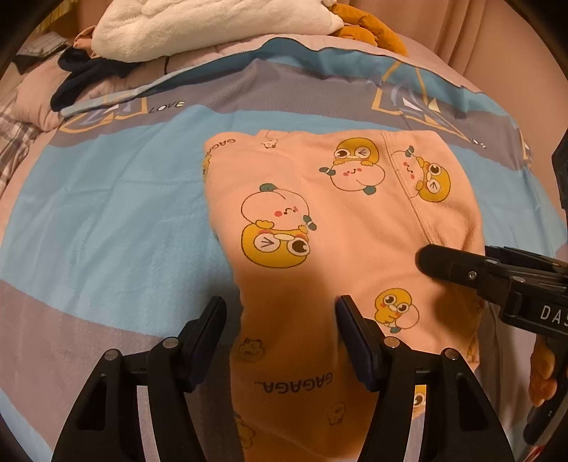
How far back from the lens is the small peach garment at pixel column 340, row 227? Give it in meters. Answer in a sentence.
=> Relative to the camera, the small peach garment at pixel column 340, row 227 sits at a depth of 0.123 meters.
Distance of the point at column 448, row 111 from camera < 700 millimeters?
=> yes
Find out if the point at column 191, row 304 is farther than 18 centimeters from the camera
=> no
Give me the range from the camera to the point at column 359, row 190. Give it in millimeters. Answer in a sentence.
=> The camera sees the point at column 359, row 190 at a depth of 129 millimeters.
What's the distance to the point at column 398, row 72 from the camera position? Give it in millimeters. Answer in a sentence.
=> The point at column 398, row 72 sits 271 millimeters from the camera.
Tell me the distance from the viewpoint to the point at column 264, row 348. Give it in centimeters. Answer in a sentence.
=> Measured from the camera, the point at column 264, row 348 is 8.9 centimeters away.
